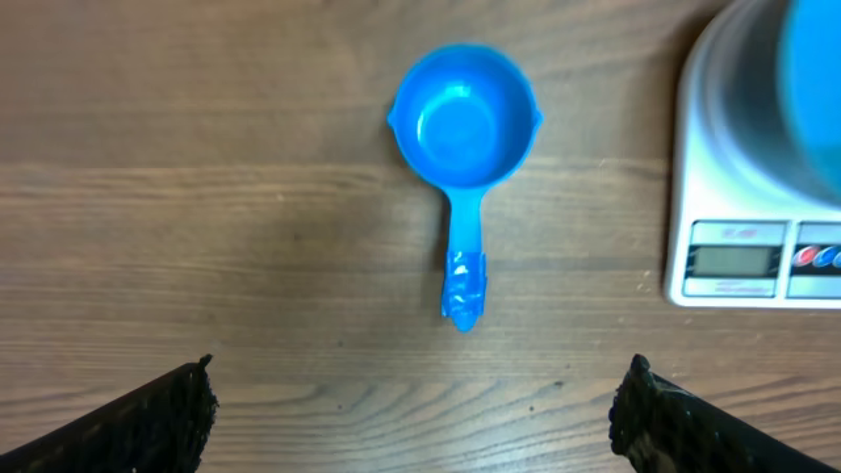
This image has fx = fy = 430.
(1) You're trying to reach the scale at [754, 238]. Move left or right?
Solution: right
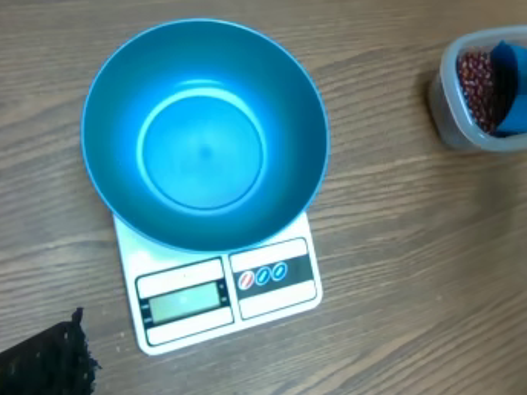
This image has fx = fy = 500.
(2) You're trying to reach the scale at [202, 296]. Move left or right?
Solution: left
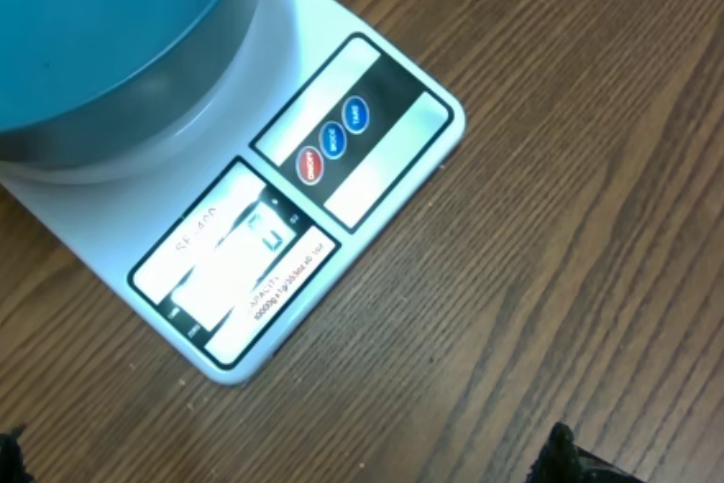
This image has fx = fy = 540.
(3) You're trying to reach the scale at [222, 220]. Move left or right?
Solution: left
